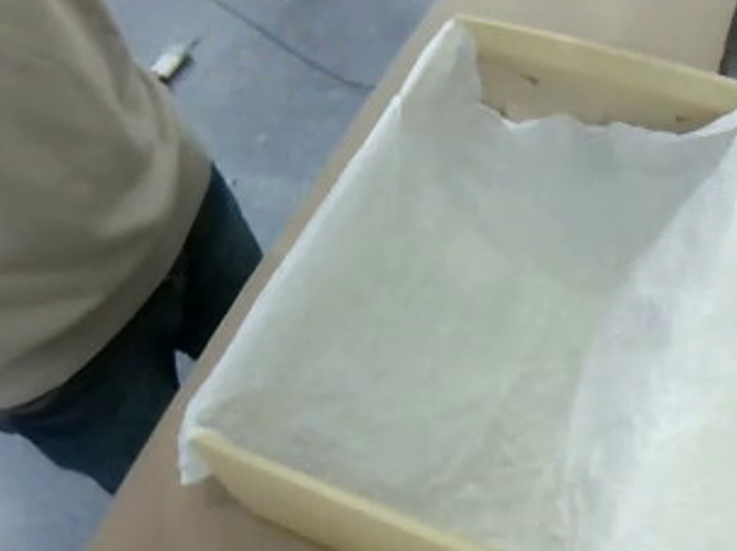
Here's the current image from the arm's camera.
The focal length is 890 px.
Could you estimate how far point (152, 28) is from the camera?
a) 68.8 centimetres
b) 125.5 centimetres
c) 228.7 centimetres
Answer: c)
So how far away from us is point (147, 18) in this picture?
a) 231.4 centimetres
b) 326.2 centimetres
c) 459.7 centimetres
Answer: a)
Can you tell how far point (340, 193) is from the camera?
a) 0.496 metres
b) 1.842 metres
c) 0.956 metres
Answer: a)
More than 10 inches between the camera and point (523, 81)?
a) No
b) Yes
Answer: b)
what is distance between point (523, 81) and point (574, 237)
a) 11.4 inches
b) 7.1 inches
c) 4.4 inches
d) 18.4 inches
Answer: c)
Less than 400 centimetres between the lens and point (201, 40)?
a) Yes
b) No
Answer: a)
